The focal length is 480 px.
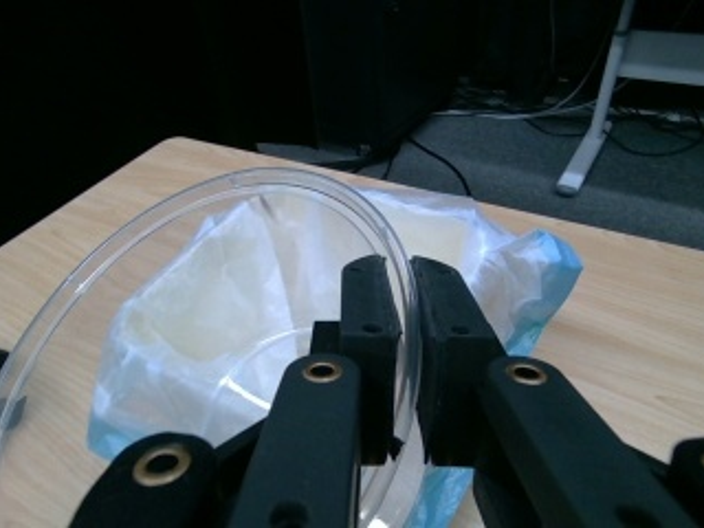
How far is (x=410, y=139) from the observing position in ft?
6.324

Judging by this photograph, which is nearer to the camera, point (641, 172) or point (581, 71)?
point (641, 172)

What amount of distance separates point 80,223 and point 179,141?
19.5cm

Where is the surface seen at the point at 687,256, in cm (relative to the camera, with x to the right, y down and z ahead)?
(29.9, -0.7, 42.1)

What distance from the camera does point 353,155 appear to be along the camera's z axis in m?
1.760

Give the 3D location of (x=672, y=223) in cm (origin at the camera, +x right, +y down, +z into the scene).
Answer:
(94.9, -12.1, 140.2)

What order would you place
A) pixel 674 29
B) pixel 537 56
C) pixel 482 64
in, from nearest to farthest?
pixel 674 29, pixel 537 56, pixel 482 64

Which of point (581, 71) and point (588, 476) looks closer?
point (588, 476)

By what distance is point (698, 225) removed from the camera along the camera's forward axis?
4.525ft

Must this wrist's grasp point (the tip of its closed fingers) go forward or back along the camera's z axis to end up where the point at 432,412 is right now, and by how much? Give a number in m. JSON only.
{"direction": "back", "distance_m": 0.030}

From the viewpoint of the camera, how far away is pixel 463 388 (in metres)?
0.080

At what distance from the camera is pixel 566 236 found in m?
0.459

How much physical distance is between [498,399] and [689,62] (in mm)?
1834

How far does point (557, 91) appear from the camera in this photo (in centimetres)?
190.2

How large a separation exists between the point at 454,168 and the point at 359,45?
54.9 cm

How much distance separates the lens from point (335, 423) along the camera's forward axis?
6.2 centimetres

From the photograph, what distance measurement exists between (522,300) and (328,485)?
230mm

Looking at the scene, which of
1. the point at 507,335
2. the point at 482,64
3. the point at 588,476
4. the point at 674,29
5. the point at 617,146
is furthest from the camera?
the point at 482,64

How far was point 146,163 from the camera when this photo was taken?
0.670 meters

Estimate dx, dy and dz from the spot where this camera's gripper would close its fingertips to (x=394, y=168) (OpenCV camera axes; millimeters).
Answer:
(150, -362, 1668)

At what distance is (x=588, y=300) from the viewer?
398mm

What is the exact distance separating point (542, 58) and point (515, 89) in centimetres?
15.4

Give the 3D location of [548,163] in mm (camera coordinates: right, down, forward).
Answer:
(700, -356, 1691)

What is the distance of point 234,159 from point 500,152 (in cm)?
136.8

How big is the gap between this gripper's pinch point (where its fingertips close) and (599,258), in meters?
0.386

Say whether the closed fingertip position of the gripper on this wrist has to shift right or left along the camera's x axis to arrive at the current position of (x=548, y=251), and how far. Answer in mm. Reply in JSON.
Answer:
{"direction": "right", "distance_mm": 98}
